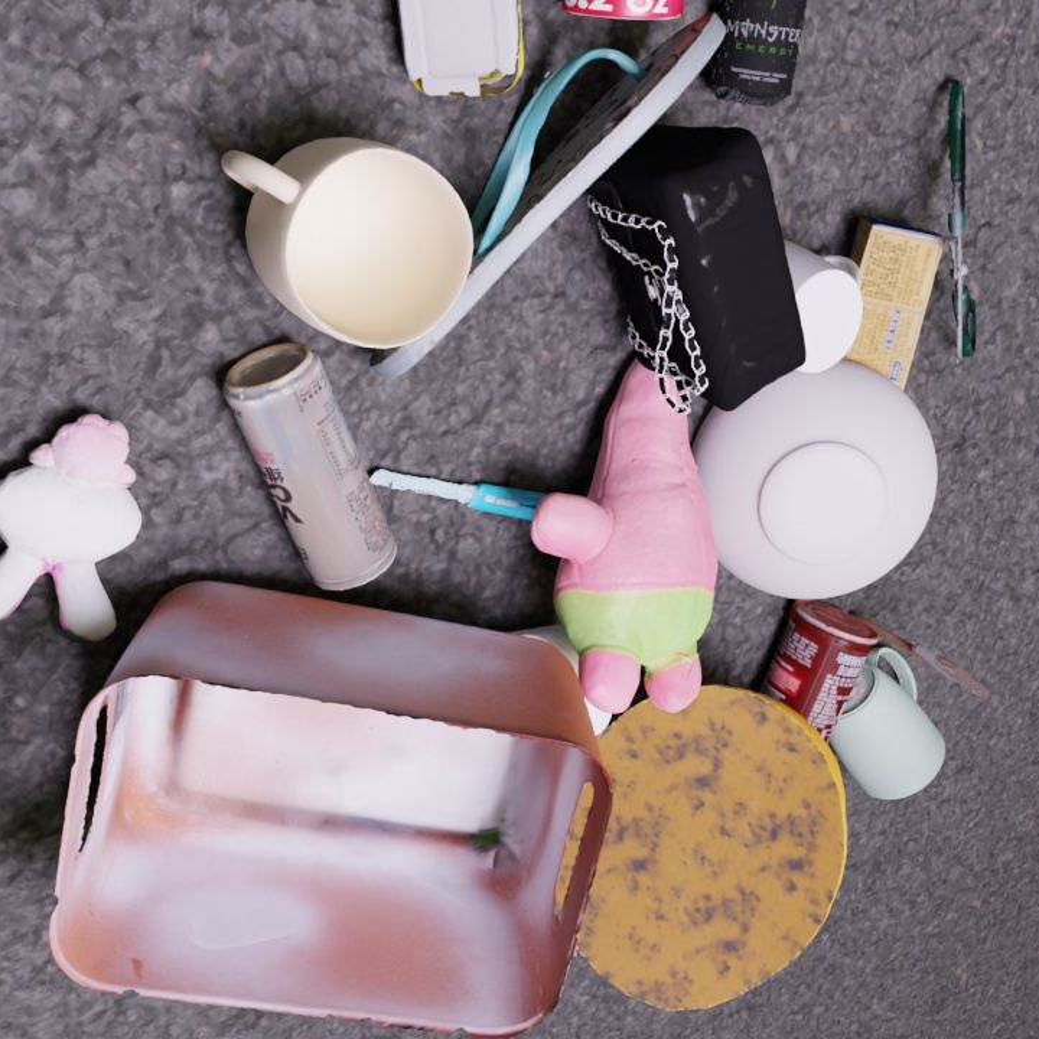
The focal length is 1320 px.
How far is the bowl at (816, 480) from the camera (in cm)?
91.4
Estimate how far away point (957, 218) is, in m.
0.96
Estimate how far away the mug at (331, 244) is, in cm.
66.4
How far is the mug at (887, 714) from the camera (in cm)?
112.7
